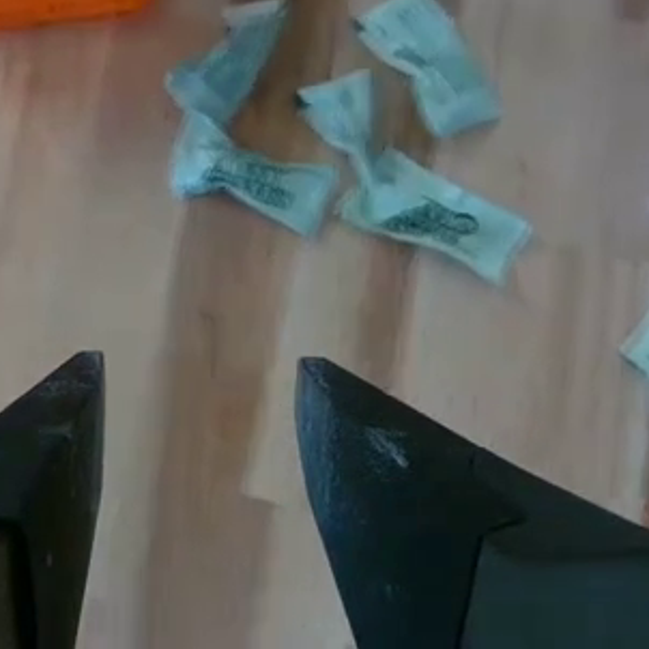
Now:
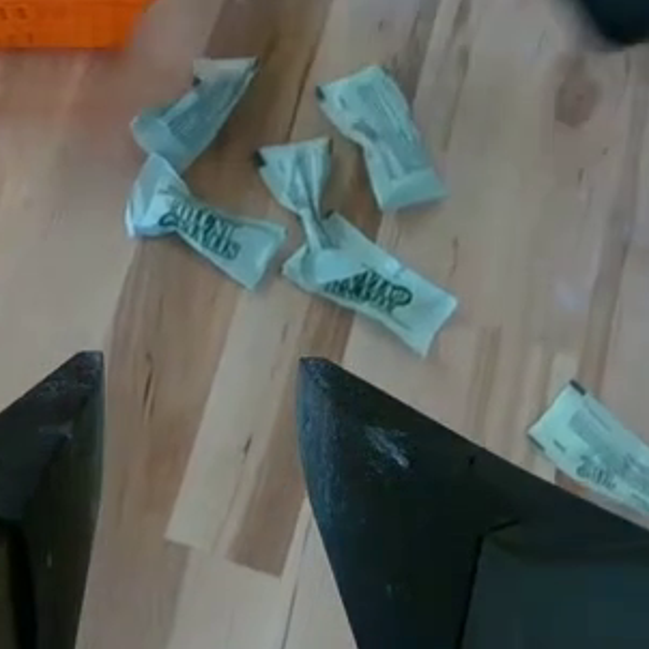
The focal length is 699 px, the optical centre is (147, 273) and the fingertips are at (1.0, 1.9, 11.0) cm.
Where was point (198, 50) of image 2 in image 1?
out of view
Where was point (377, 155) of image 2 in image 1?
[425, 81]
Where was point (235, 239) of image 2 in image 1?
[284, 187]
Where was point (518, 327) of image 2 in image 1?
[599, 243]
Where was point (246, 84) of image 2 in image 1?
[278, 26]
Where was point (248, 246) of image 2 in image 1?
[299, 192]
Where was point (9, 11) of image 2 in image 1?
out of view
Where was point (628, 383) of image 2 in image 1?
out of view
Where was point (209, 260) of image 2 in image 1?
[261, 212]
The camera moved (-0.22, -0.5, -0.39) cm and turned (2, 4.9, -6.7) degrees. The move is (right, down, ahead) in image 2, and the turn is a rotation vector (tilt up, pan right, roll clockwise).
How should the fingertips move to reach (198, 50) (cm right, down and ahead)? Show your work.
Match in image 1: out of view, so can't triangulate
Depth by eye ≈ 28.7 cm
Right of the camera = (x - centre x) · depth / focal length = (198 - 147) · 28.7 / 699 = 2.1 cm
Down from the camera = (y - centre y) · depth / focal length = (50 - 273) · 28.7 / 699 = -9.2 cm
Offset = (right, down, depth) - fingertips = (2.1, -9.2, 28.7) - (1.0, 1.9, 11.0) = (1.1, -11.1, 17.7) cm
Would closing now pinch that exact spot? no
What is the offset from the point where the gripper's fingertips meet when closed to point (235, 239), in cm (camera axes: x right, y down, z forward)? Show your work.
Match in image 1: (284, 187)
Lens distortion: small
With the camera's turn undone = (284, 187) rotated by (-2, -4.9, 6.7) degrees = (230, 225)
Parallax in y = 225 - 239 = -14 px
Pixels from centre = 225 - 273 = -48 px
Depth = (focal length · move down - pixels from centre · move ahead) / parallax = (699 · (-0.5) - (-48) · (-0.39)) / (-14) = (-349.5 - 18.72) / (-14) = -368.22 / (-14) = 26.3 cm
Right of the camera = (x - centre x) · depth / focal length = (235 - 147) · 26.3 / 699 = 3.3 cm
Down from the camera = (y - centre y) · depth / focal length = (239 - 273) · 26.3 / 699 = -1.3 cm
Offset = (right, down, depth) - fingertips = (3.3, -1.3, 26.3) - (1.0, 1.9, 11.0) = (2.3, -3.2, 15.3) cm
Would closing now pinch that exact spot? no
